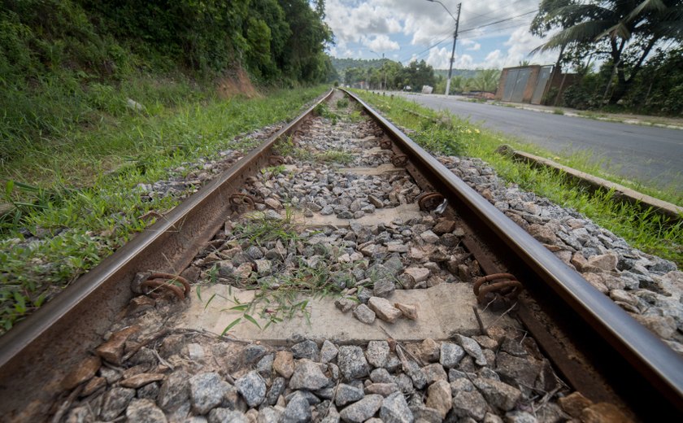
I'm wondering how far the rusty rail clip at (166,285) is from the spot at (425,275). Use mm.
669
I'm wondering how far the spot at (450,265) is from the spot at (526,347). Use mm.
261
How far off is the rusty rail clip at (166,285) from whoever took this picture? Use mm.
878
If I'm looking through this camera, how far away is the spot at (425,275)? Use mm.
948
